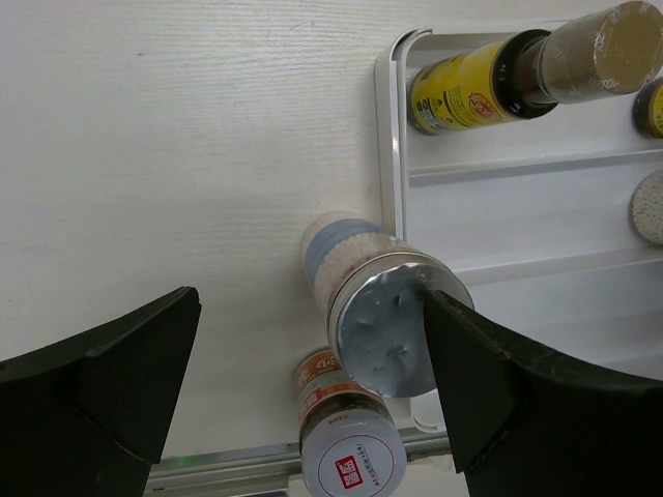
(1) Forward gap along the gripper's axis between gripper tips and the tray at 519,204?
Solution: Along the gripper's pointing direction, the tray at 519,204 lies ahead of the fingertips by 5.5 in.
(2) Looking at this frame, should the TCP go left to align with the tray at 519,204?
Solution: nope
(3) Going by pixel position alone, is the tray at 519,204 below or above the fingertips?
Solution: The tray at 519,204 appears above the fingertips in the frame.
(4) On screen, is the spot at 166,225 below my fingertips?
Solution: Nope.
